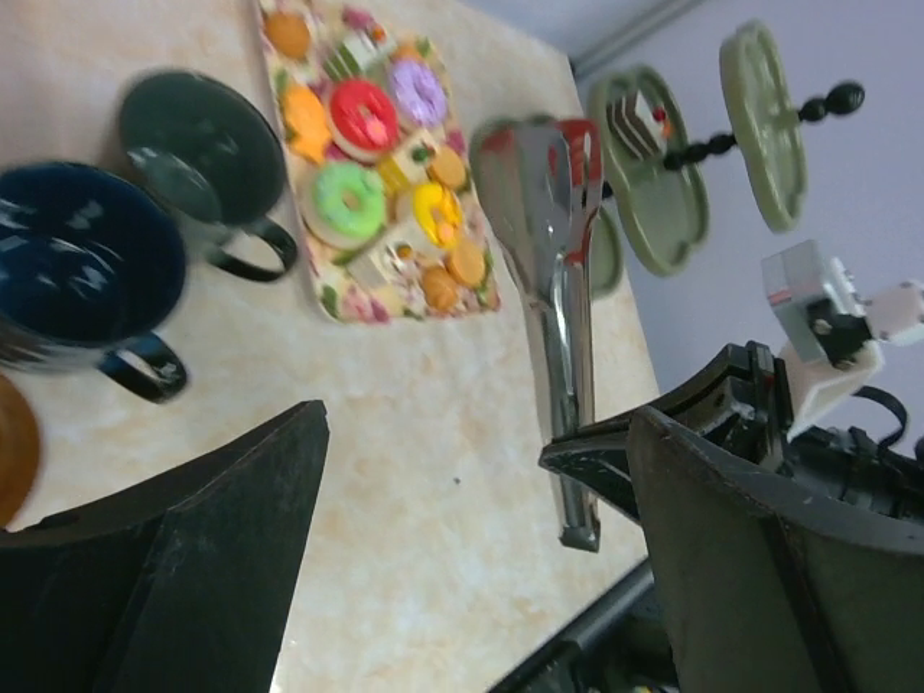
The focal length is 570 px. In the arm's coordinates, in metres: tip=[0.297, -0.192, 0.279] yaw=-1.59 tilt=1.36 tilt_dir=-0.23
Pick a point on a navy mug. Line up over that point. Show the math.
Navy mug: at (91, 251)
Spot straight below the gripper: (155, 506)
Offset right in the image ≈ -0.068 m
Offset up in the image ≈ 0.131 m
Image right, in the arm's axes = (cos(yaw), sin(yaw)) = (cos(-1.59), sin(-1.59)) = (-0.019, -1.000)
Image up, in the arm's axes = (-sin(yaw), cos(yaw)) = (1.000, -0.019)
Move = offset right × image right + offset up × image up = -0.068 × (-0.019, -1.000) + 0.131 × (1.000, -0.019) = (0.132, 0.066) m
Target = tip + move = (0.297, -0.192) + (0.132, 0.066) = (0.429, -0.126) m
Distance to move = √(0.132² + 0.066²) = 0.148 m
Lined up before the move (within 0.02 m)? 0.148 ≥ 0.02, so no
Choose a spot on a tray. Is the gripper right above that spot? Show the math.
Tray: at (390, 289)
Spot straight below the gripper: (155, 506)
Offset right in the image ≈ 0.146 m
Offset up in the image ≈ 0.195 m
Image right, in the arm's axes = (cos(yaw), sin(yaw)) = (cos(-1.59), sin(-1.59)) = (-0.019, -1.000)
Image up, in the arm's axes = (-sin(yaw), cos(yaw)) = (1.000, -0.019)
Move = offset right × image right + offset up × image up = 0.146 × (-0.019, -1.000) + 0.195 × (1.000, -0.019) = (0.192, -0.150) m
Target = tip + move = (0.297, -0.192) + (0.192, -0.150) = (0.489, -0.342) m
Distance to move = √(0.192² + (-0.150)²) = 0.244 m
Lined up (within 0.02 m)? 0.244 ≥ 0.02, so no
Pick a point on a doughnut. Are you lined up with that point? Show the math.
Doughnut: at (361, 111)
Spot straight below the gripper: (155, 506)
Offset right in the image ≈ 0.079 m
Offset up in the image ≈ 0.322 m
Image right, in the arm's axes = (cos(yaw), sin(yaw)) = (cos(-1.59), sin(-1.59)) = (-0.019, -1.000)
Image up, in the arm's axes = (-sin(yaw), cos(yaw)) = (1.000, -0.019)
Move = offset right × image right + offset up × image up = 0.079 × (-0.019, -1.000) + 0.322 × (1.000, -0.019) = (0.320, -0.085) m
Target = tip + move = (0.297, -0.192) + (0.320, -0.085) = (0.617, -0.277) m
Distance to move = √(0.320² + (-0.085)²) = 0.331 m
Lined up (within 0.02 m)? 0.331 ≥ 0.02, so no
